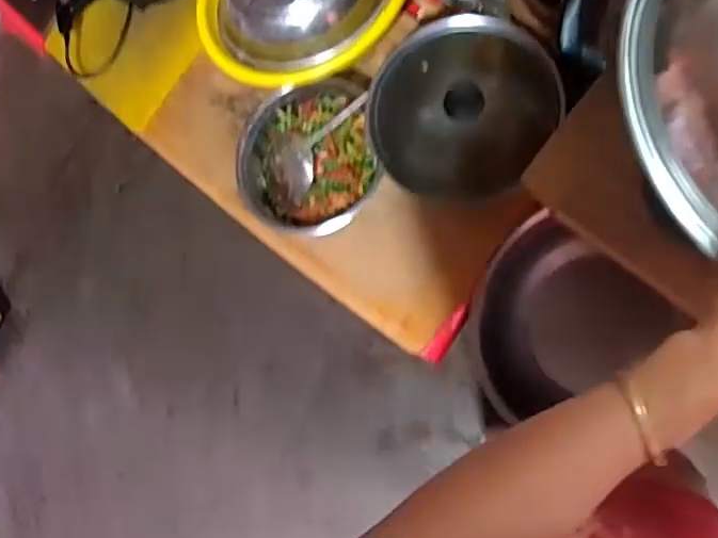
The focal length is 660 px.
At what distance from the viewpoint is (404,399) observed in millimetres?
1387

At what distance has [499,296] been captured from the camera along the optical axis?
929 mm

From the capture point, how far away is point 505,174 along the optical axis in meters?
0.867

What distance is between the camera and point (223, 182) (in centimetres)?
97.1

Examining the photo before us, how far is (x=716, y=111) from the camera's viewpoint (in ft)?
1.289

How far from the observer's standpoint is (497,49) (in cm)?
81.6

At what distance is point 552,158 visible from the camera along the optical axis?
2.072 feet

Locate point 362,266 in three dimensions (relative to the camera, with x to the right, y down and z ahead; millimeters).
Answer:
(4, -3, 872)

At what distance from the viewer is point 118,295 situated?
180.0 centimetres

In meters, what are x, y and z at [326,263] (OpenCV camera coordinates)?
(-0.044, -0.007, 0.890)

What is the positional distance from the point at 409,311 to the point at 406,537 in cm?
55.7

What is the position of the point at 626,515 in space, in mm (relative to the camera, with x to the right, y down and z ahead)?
(240, 236, 552)

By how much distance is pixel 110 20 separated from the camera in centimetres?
100.7
